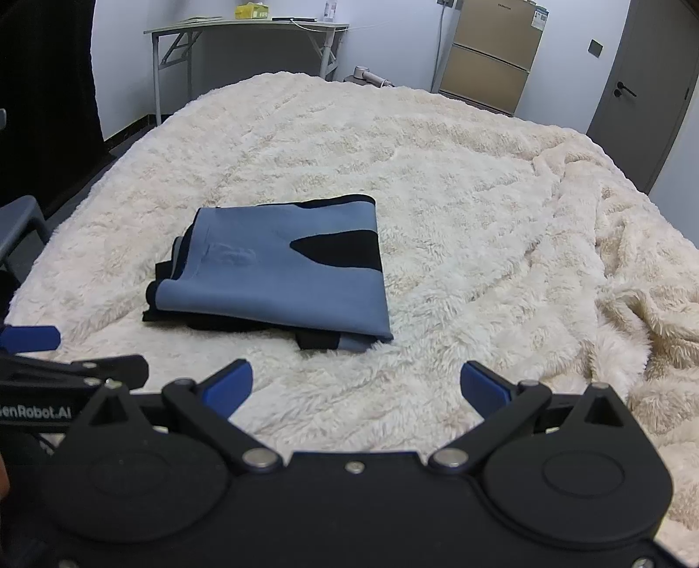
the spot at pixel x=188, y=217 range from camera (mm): 374
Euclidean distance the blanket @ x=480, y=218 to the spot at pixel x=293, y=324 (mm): 328
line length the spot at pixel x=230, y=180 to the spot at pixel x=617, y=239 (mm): 624
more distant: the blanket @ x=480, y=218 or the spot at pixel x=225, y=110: spot at pixel x=225, y=110
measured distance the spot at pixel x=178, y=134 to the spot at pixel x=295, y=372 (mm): 529
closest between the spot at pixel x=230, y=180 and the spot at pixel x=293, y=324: spot at pixel x=293, y=324
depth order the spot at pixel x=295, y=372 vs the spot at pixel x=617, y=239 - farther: spot at pixel x=617, y=239
